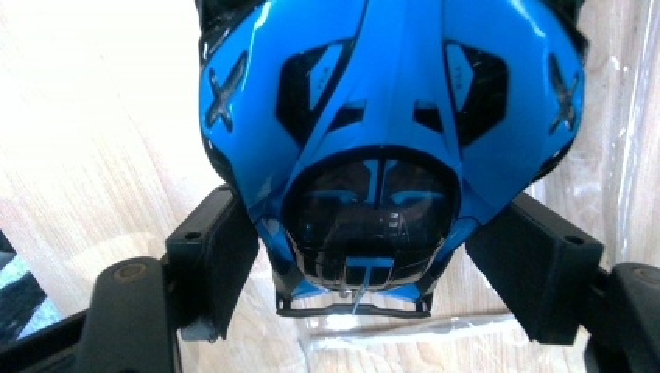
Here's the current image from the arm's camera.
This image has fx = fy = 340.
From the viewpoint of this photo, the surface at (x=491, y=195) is 6.6 centimeters away.
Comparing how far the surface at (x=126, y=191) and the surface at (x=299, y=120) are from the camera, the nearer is the surface at (x=299, y=120).
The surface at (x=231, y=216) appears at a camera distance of 8.0 centimeters.
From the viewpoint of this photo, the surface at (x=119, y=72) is 17.2 centimeters away.
